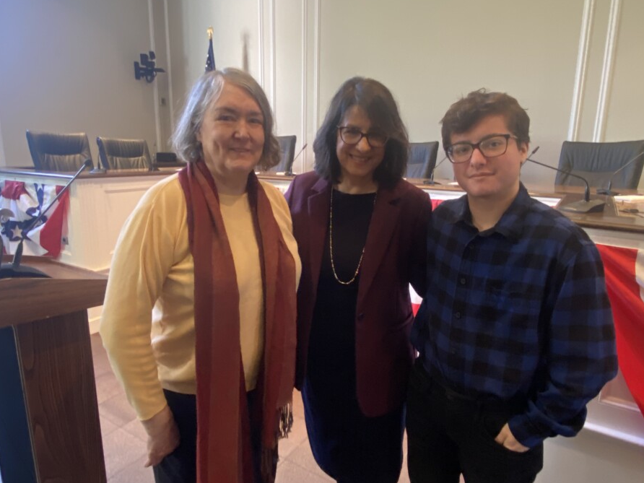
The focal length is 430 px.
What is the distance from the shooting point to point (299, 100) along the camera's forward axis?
5.58 m

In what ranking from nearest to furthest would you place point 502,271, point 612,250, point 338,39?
point 502,271 → point 612,250 → point 338,39

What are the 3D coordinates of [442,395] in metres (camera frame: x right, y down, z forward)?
(0.27, 0.34, 0.95)

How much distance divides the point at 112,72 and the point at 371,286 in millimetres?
6213

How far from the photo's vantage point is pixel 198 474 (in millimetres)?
880

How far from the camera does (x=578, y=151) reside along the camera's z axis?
3.54 metres

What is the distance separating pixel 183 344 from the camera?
90cm

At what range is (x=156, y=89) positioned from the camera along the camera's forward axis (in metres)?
6.54

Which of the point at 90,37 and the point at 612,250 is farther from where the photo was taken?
the point at 90,37

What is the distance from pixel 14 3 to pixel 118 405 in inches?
196

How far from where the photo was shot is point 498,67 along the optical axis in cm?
435

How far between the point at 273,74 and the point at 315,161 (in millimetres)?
5010

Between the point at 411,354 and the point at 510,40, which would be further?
the point at 510,40

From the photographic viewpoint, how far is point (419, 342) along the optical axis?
103 cm

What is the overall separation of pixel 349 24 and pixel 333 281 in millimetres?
4806

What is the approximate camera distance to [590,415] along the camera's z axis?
4.35 feet

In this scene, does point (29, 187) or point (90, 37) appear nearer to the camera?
point (29, 187)

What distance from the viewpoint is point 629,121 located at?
3.82 metres

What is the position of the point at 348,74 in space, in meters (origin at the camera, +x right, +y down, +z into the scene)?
(0.31, -1.99, 5.17)

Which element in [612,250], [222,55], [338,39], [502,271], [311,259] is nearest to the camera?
[502,271]

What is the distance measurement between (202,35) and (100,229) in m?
4.23

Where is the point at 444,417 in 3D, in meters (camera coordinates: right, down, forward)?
(0.27, 0.39, 0.94)

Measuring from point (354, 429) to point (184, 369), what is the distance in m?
0.46
